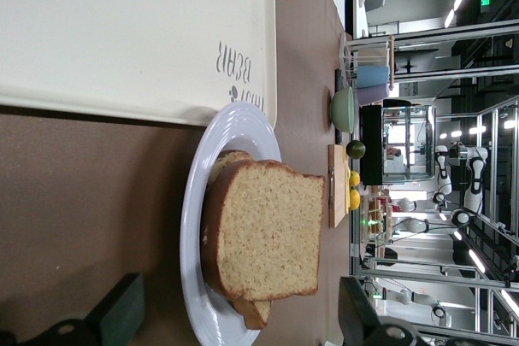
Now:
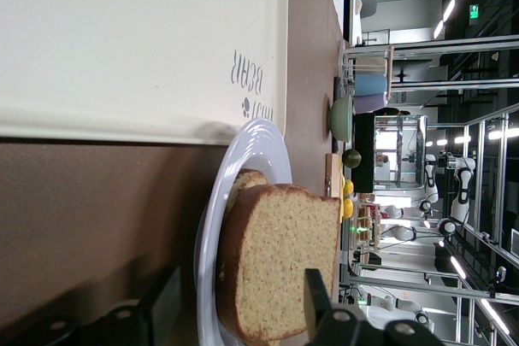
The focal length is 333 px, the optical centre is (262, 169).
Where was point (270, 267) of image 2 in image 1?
[251, 234]
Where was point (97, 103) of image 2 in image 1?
[85, 85]
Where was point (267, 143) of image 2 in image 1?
[251, 125]
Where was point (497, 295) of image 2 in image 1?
[513, 284]
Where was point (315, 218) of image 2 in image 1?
[297, 192]
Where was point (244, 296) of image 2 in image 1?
[225, 257]
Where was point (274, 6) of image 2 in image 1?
[261, 0]
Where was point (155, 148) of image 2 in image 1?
[141, 126]
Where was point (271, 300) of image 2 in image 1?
[253, 263]
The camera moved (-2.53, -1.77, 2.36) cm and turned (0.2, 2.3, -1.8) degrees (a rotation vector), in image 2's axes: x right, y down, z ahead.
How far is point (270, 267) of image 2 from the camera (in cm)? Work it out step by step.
Match in image 1: (251, 234)
Lens distortion: small
Without the rotation = (251, 234) rotated by (-0.2, -2.3, 1.8) degrees = (236, 235)
Shift in x = 236 - 270 = -34 px
Pixels from centre = 236 - 262 = -26 px
Depth = (focal length * move right - pixels from centre * move ahead) / shift = (333 * (-2.53) - (-26) * 2.36) / (-34) = (-842.49 - (-61.36)) / (-34) = -781.13 / (-34) = 23.0 cm
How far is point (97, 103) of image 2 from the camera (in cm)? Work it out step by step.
Match in image 1: (85, 85)
Lens distortion: small
Without the rotation = (85, 85) rotated by (-0.2, -2.3, 1.8) degrees = (70, 79)
Shift in x = 70 - 97 = -27 px
Pixels from centre = 70 - 262 = -192 px
Depth = (focal length * move right - pixels from centre * move ahead) / shift = (333 * (-2.53) - (-192) * 2.36) / (-27) = (-842.49 - (-453.12)) / (-27) = -389.37 / (-27) = 14.4 cm
